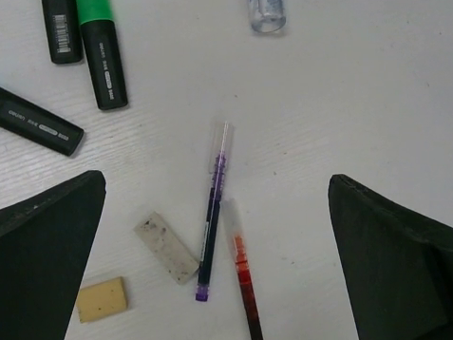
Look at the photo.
(1) Determine whether the yellow eraser is narrower than 0.036 m. Yes or no?
Solution: Yes
(2) Report the longest visible dimension of the yellow eraser. No need to be exact.
Solution: Roughly 0.03 m
(3) Find the distance between the yellow eraser and the camera. No need to be exact.
Solution: Roughly 0.26 m
